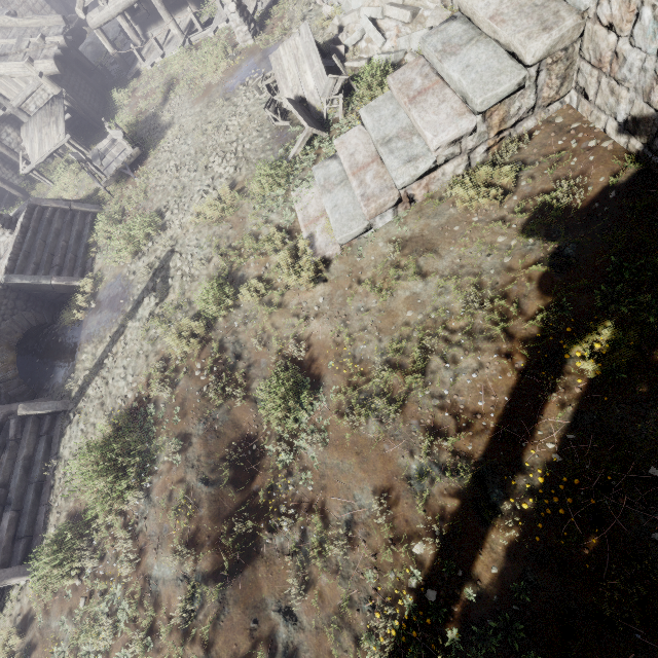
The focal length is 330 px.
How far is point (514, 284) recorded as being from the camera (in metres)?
4.90

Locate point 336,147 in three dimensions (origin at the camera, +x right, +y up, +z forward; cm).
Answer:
(17, 399, 724)

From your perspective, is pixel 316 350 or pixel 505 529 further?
pixel 316 350

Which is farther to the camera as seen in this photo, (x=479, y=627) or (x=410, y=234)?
(x=410, y=234)

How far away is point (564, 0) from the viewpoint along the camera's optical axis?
445cm

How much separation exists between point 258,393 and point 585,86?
7.53 m

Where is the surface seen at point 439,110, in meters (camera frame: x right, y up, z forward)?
(1.87, 3.70, 5.57)

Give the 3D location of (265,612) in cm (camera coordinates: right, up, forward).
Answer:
(-98, -439, 510)

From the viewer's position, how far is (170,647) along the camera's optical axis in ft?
17.1

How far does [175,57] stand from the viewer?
16.1 metres

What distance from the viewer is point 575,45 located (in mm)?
4625

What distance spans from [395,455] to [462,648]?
2.25m

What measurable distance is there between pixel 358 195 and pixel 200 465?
609cm

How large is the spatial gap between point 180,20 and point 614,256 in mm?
22275

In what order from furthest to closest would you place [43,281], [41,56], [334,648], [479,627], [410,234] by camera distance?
[41,56]
[43,281]
[410,234]
[334,648]
[479,627]

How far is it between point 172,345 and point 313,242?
4.01m

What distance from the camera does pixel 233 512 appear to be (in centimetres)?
596

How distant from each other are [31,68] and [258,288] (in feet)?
57.1

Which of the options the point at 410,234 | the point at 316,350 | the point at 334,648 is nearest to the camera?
the point at 334,648

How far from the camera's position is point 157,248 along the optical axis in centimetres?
997

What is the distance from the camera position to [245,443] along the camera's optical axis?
6695mm

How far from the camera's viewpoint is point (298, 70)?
9.12m

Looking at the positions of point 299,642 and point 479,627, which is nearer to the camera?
point 479,627
